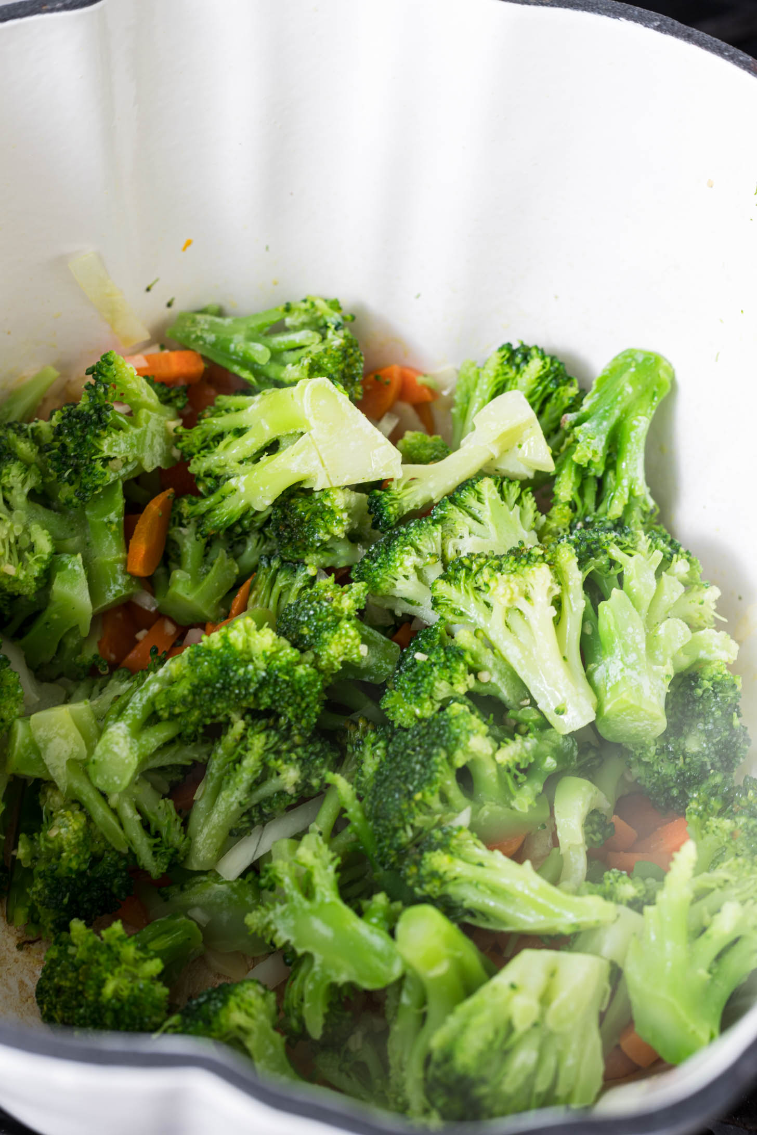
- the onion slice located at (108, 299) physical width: 9 millimeters.
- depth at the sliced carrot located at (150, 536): 341 millimeters.
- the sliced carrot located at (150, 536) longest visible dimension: 25 millimeters.
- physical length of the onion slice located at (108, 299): 31 millimeters.
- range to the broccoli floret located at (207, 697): 296 millimeters.
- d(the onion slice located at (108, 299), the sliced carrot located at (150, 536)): 72 millimeters.
